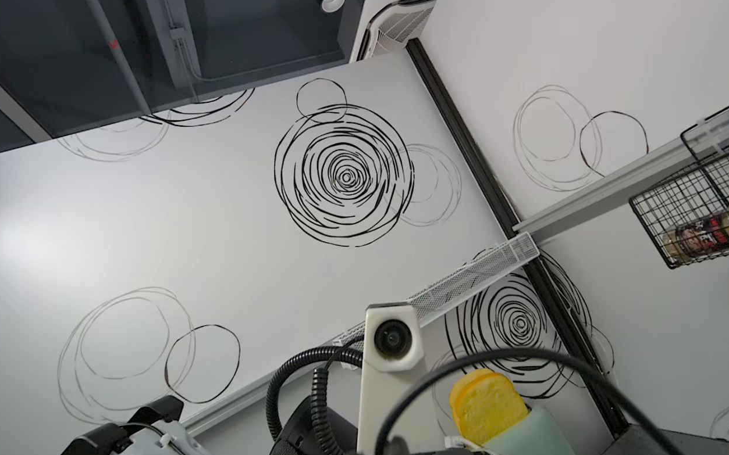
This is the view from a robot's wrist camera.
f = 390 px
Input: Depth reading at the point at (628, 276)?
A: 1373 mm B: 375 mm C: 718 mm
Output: C: 718 mm
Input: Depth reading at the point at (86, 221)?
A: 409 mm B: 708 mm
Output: B: 708 mm
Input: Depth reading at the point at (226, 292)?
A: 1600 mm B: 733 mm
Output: B: 733 mm
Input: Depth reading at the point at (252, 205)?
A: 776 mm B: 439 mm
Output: A: 776 mm
